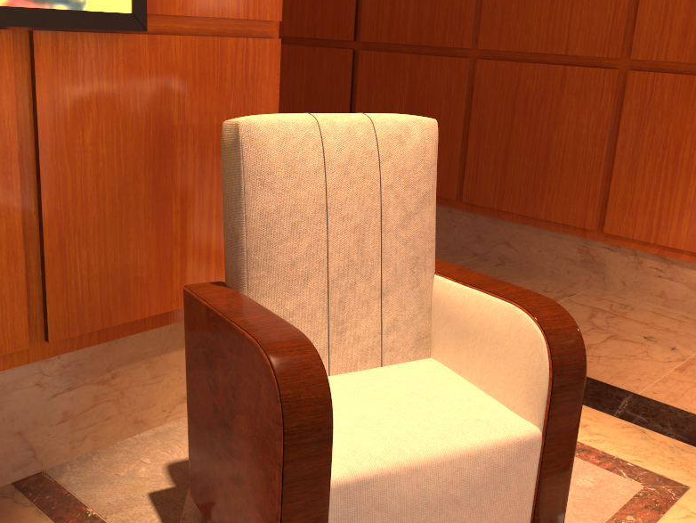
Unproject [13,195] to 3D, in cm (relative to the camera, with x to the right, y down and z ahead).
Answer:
(-77, -15, 179)

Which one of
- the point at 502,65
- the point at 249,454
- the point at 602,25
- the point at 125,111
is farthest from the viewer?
the point at 502,65

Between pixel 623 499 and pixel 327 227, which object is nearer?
pixel 327 227

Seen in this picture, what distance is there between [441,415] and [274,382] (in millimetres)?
461

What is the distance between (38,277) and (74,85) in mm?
473

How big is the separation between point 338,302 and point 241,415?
16.2 inches

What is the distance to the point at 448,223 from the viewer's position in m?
4.44

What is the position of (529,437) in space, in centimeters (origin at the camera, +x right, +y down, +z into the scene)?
(39, 38, 171)

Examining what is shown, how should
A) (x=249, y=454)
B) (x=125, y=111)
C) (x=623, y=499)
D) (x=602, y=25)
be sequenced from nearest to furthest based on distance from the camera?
1. (x=249, y=454)
2. (x=125, y=111)
3. (x=623, y=499)
4. (x=602, y=25)

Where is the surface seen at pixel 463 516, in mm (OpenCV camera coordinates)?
(239, 528, 1648)

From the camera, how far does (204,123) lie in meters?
2.15

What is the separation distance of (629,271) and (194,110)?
247cm

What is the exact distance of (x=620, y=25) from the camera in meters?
3.57

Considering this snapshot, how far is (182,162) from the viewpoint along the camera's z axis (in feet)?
6.96

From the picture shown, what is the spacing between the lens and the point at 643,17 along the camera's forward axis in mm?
3496

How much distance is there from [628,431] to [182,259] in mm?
1472

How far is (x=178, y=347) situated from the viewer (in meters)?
2.31

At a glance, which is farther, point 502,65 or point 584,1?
point 502,65

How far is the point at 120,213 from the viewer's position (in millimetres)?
2015

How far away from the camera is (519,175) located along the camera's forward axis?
159 inches

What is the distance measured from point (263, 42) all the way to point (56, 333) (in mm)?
985

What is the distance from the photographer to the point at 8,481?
199 cm

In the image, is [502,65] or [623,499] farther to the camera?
[502,65]
